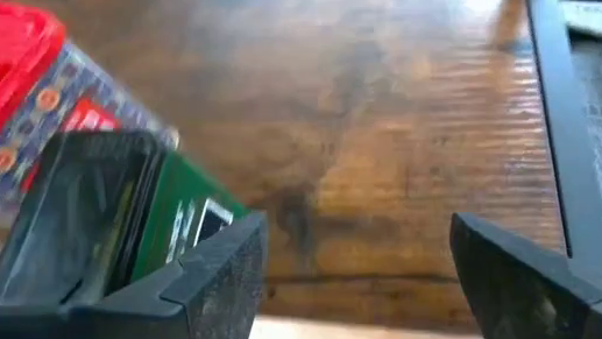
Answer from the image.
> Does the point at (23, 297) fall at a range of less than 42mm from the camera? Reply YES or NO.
NO
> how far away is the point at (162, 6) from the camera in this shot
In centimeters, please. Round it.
approximately 24cm
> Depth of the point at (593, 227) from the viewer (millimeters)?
approximately 138mm
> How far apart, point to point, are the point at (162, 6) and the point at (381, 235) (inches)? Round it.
approximately 8in
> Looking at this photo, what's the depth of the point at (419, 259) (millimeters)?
approximately 146mm
